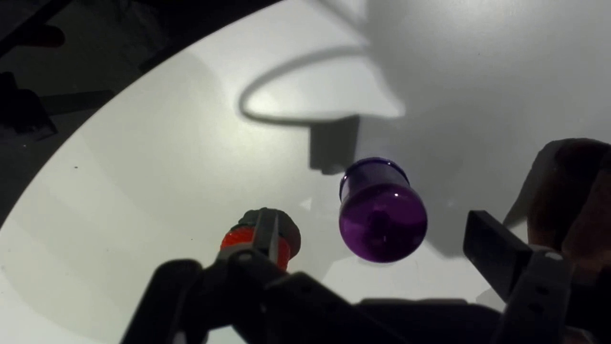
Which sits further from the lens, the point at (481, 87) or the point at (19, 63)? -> the point at (19, 63)
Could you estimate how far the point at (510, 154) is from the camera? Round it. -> 9 inches
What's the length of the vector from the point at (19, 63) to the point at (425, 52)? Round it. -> 48 inches
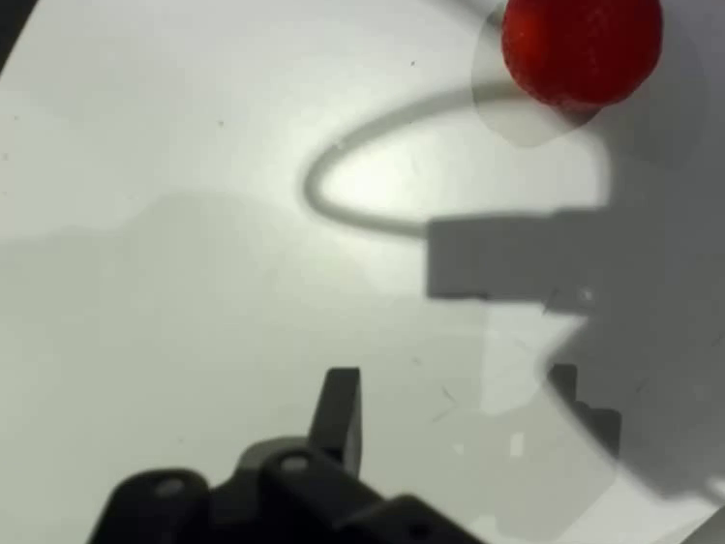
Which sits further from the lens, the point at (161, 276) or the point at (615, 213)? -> the point at (161, 276)
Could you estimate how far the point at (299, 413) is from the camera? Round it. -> 11 inches
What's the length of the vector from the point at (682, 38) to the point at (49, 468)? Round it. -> 12 inches
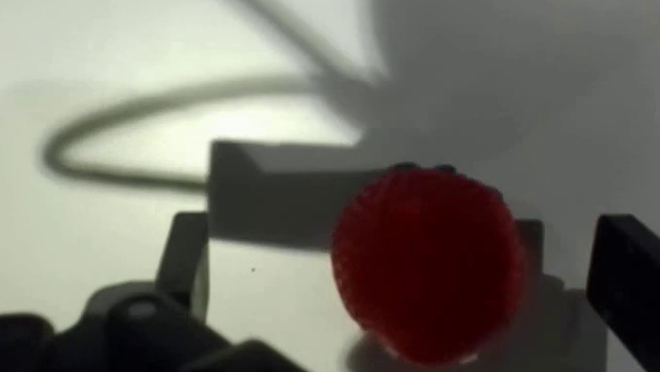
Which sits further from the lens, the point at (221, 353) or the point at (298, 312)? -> the point at (298, 312)
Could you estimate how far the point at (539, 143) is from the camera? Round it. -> 8 inches
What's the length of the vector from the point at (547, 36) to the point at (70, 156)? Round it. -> 5 inches
